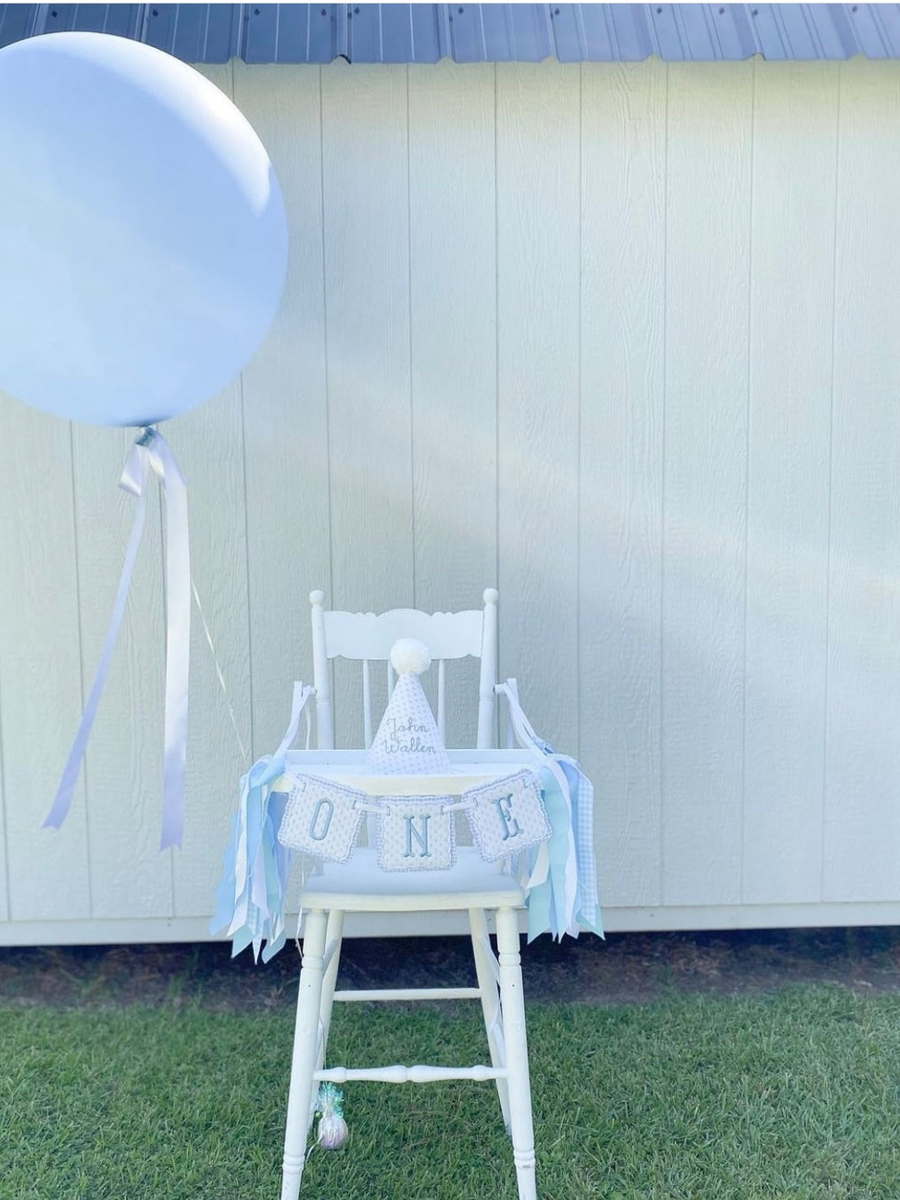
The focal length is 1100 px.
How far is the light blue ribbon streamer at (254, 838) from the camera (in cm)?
152.6
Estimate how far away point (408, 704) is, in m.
1.599
